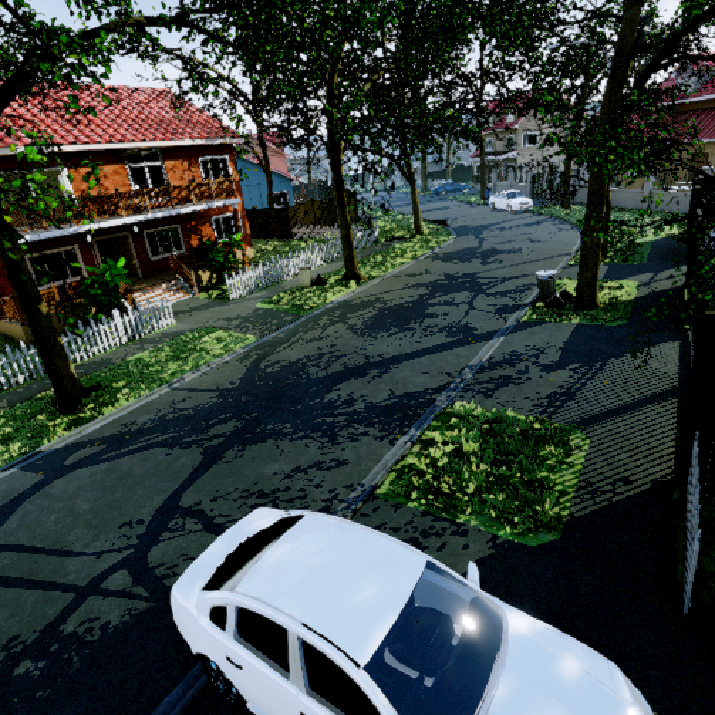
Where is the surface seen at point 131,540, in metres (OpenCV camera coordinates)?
(-3.47, 2.78, 7.19)

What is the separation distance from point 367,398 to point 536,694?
6.99 m

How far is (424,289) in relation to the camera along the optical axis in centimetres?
1780

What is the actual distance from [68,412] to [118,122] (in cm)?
1504

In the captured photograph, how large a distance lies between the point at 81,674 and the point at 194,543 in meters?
1.91

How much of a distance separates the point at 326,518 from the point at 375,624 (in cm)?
139

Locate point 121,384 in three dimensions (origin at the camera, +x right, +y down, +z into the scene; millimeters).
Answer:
(-6430, 692, 12435)

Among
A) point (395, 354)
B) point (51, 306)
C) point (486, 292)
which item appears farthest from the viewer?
point (51, 306)

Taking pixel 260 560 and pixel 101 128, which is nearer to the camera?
pixel 260 560

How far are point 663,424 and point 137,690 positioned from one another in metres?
8.65

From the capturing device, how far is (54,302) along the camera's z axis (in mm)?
16505

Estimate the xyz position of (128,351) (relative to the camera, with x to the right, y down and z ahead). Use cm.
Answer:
(-739, -23, 1465)

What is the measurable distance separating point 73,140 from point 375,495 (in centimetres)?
1840

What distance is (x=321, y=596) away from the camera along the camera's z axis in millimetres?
4177

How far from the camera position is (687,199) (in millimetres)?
25261

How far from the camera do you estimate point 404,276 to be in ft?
65.6

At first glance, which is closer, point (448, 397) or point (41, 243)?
point (448, 397)

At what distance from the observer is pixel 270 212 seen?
31.6m

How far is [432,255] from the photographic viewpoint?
23.4 m

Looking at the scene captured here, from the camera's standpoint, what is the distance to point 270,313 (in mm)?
16901

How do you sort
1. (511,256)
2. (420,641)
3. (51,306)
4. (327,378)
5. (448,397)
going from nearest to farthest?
(420,641) < (448,397) < (327,378) < (51,306) < (511,256)

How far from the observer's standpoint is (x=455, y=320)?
14287 mm

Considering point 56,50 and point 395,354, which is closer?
point 56,50
